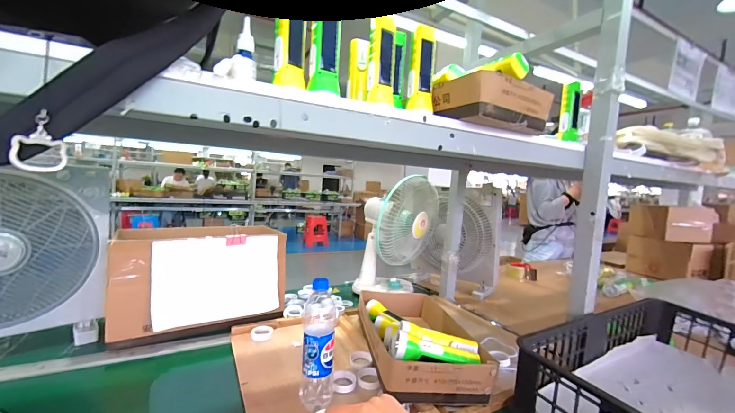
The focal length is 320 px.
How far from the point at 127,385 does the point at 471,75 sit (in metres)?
1.000

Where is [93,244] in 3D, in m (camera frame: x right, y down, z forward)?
(-0.691, 0.096, 0.796)

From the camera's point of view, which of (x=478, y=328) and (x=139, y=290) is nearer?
(x=139, y=290)

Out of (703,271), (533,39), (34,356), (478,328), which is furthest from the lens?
(703,271)

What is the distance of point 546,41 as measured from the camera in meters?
0.838

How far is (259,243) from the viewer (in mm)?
889

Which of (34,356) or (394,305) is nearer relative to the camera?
(34,356)

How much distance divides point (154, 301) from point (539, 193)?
7.106 feet

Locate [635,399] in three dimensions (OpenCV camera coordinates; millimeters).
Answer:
(562, 404, 661)

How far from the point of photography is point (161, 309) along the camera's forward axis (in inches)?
29.49

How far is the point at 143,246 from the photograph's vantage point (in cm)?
75.3

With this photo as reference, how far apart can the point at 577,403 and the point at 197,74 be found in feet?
2.354

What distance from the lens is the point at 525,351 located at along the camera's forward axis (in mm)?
571

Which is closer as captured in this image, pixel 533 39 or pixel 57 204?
pixel 57 204

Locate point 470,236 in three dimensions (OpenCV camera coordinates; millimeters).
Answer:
(396, 116, 1216)

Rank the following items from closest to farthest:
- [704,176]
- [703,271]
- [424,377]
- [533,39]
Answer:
[424,377] → [533,39] → [704,176] → [703,271]

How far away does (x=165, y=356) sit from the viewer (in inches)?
29.71

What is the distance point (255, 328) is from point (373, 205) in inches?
23.96

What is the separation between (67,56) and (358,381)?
0.679m

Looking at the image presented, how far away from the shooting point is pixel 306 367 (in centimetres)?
56.9

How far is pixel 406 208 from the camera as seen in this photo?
1183 millimetres

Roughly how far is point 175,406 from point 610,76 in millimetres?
1281

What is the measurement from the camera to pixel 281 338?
0.828 m
